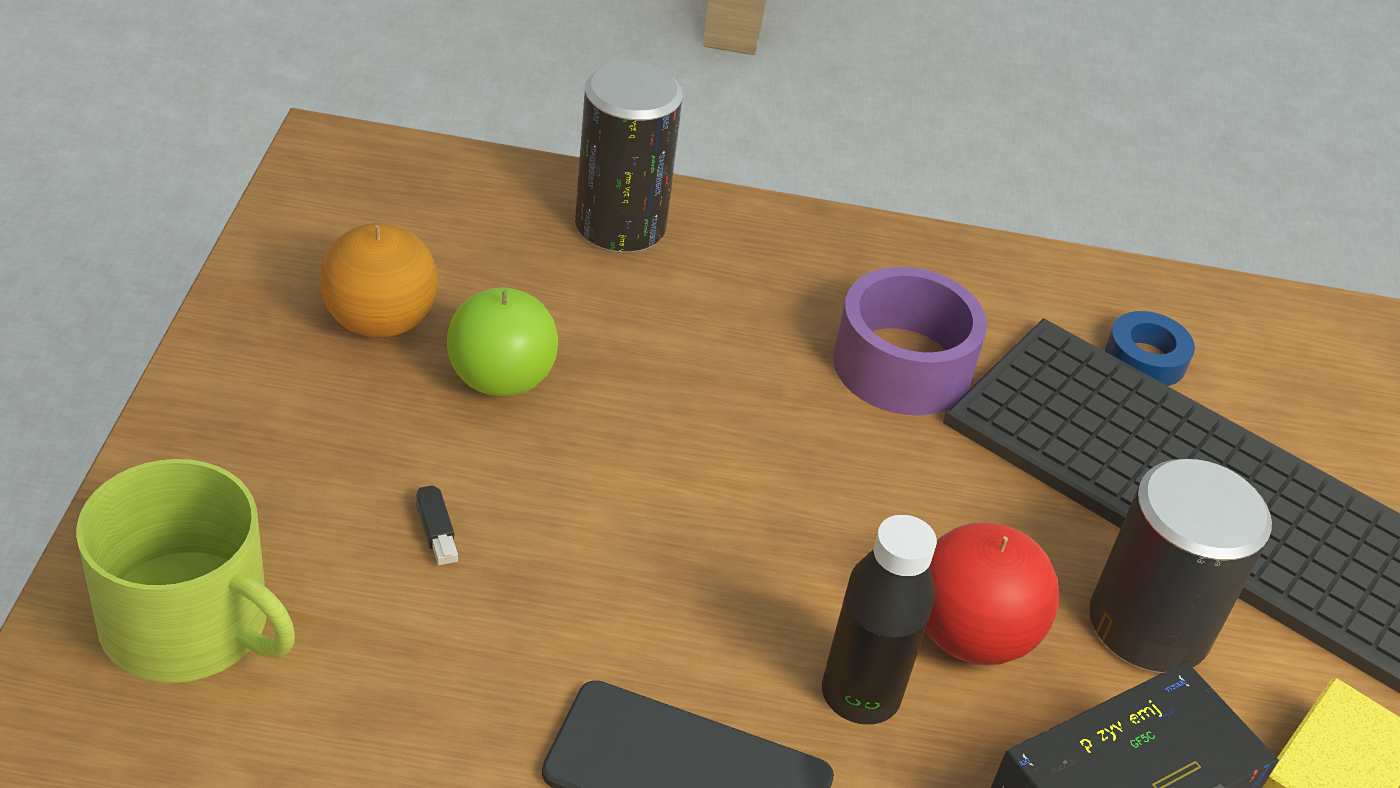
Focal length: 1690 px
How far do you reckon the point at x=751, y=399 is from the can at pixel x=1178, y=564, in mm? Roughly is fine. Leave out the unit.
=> 309
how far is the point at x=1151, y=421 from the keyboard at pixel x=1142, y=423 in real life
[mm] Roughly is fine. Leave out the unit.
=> 6
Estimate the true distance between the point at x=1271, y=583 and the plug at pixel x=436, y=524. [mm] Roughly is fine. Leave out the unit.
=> 500
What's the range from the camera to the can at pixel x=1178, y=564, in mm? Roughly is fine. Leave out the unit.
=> 919
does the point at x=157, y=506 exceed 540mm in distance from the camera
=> Yes
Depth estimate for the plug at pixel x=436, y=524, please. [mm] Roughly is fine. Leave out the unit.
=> 989
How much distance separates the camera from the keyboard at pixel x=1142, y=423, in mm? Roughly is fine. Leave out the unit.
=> 1115
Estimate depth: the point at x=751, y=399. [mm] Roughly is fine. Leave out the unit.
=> 1110
